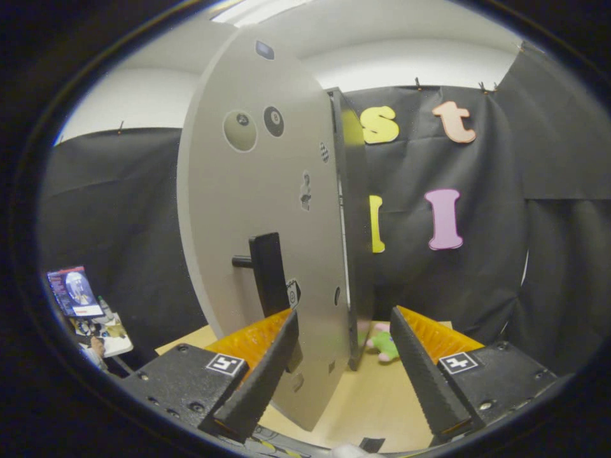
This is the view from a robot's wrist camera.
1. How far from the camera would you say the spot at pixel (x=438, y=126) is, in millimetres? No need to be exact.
It's 747 millimetres away.
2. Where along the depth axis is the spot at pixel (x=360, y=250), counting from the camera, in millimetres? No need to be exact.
520 millimetres, roughly.
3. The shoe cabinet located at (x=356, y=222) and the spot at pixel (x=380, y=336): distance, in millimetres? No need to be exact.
Roughly 488 millimetres in a straight line.
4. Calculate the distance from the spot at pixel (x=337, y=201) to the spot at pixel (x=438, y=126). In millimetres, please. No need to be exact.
Looks like 829 millimetres.
